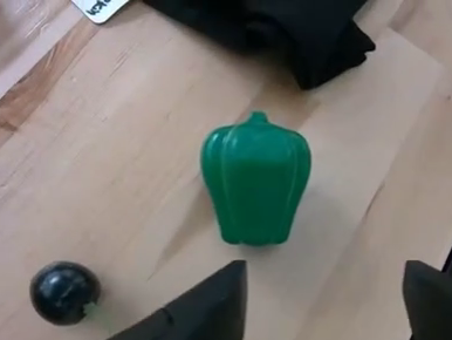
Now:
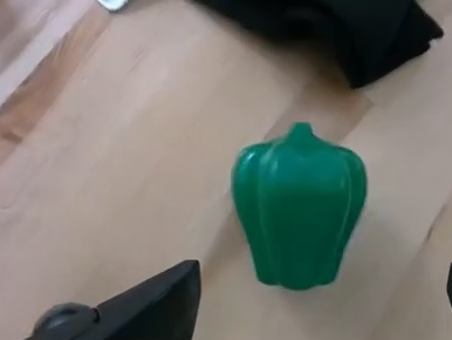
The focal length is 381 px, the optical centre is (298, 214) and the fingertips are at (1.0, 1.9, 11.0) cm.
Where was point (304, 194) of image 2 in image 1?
[258, 163]
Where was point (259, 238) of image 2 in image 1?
[223, 203]
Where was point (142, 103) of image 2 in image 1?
[123, 100]
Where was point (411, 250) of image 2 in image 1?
[353, 223]
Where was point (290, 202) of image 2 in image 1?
[248, 170]
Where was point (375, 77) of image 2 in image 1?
[320, 81]
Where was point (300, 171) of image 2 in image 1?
[255, 146]
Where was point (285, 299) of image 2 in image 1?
[247, 257]
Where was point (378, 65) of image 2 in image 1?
[322, 69]
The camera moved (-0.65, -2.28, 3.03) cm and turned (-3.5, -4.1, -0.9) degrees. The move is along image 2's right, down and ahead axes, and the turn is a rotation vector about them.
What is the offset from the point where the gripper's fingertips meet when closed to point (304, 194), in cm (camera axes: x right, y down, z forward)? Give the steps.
Same point in image 1: (258, 163)
Lens distortion: small
With the camera's turn undone = (258, 163) rotated by (3.5, 4.1, 0.9) degrees = (286, 139)
Parallax in y = 139 - 194 = -55 px
Pixels from centre = 139 - 214 = -75 px
Depth = (focal length * move down - pixels from centre * move ahead) / parallax = (381 * (-2.28) - (-75) * 3.03) / (-55) = (-868.68 - (-227.25)) / (-55) = -641.43 / (-55) = 11.7 cm
Right of the camera = (x - centre x) * depth / focal length = (304 - 298) * 11.7 / 381 = 0.2 cm
Down from the camera = (y - centre y) * depth / focal length = (194 - 214) * 11.7 / 381 = -0.6 cm
Offset = (right, down, depth) - fingertips = (0.2, -0.6, 11.7) - (1.0, 1.9, 11.0) = (-0.8, -2.5, 0.7) cm
Would the fingertips close on that exact spot? no
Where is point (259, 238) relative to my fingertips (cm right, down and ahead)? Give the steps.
Same point in image 1: (223, 203)
Lens distortion: small
With the camera's turn undone = (223, 203) rotated by (3.5, 4.1, 0.9) degrees = (251, 179)
Parallax in y = 179 - 238 = -59 px
Pixels from centre = 179 - 214 = -35 px
Depth = (focal length * move down - pixels from centre * move ahead) / parallax = (381 * (-2.28) - (-35) * 3.03) / (-59) = (-868.68 - (-106.05)) / (-59) = -762.63 / (-59) = 12.9 cm
Right of the camera = (x - centre x) * depth / focal length = (259 - 298) * 12.9 / 381 = -1.3 cm
Down from the camera = (y - centre y) * depth / focal length = (238 - 214) * 12.9 / 381 = 0.8 cm
Offset = (right, down, depth) - fingertips = (-1.3, 0.8, 12.9) - (1.0, 1.9, 11.0) = (-2.3, -1.1, 1.9) cm
Would the fingertips close on that exact spot? no
